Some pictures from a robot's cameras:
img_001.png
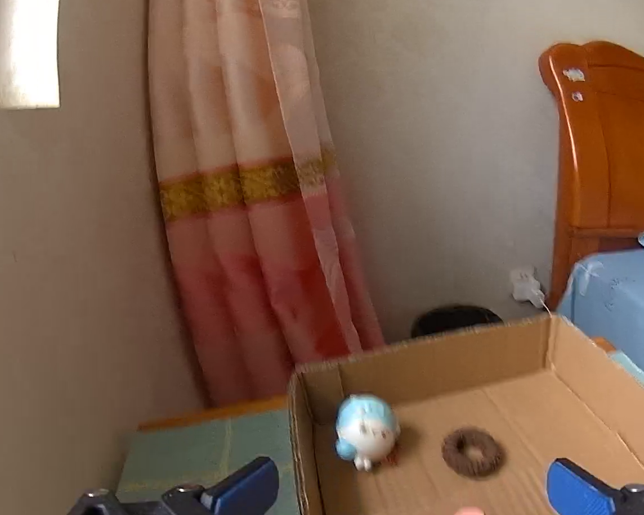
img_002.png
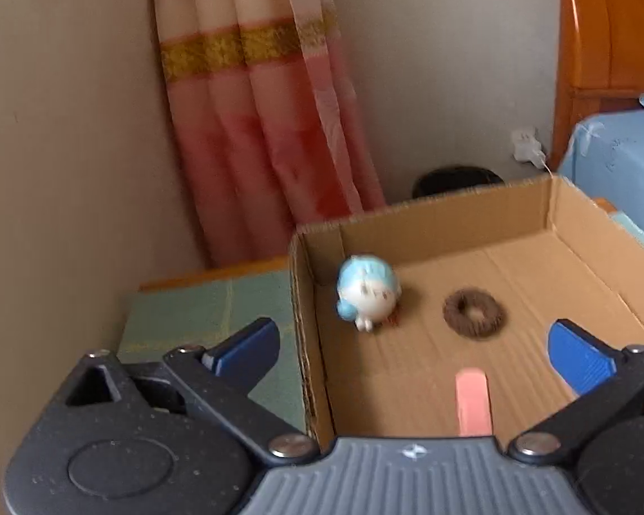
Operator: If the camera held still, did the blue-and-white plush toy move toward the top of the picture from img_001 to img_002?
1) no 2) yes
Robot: 2
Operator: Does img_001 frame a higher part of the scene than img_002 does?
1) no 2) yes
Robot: 2
